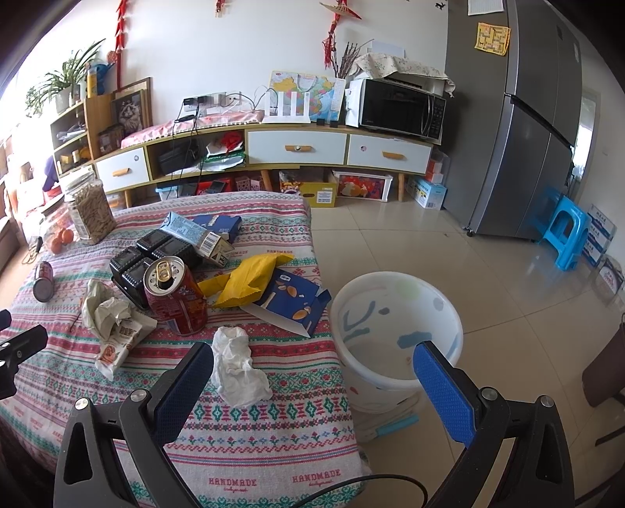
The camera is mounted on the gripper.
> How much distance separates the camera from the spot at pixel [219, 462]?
Roughly 0.14 metres from the viewpoint.
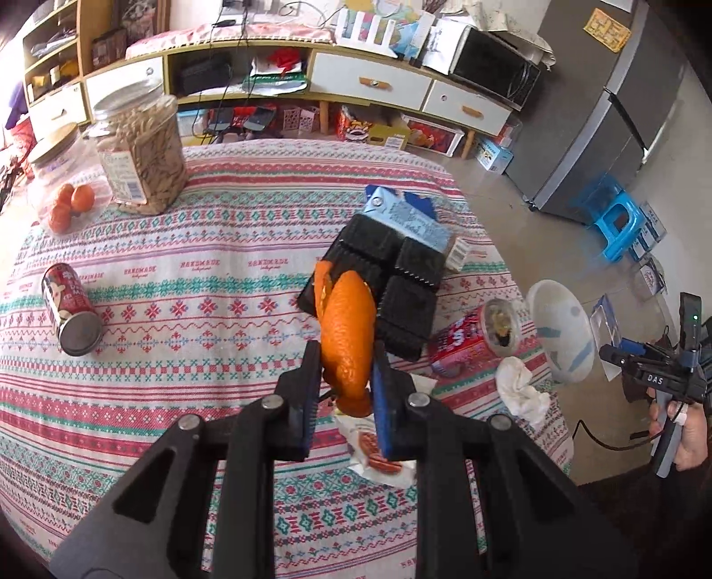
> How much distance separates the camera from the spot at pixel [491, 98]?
Roughly 0.91 metres from the viewpoint.
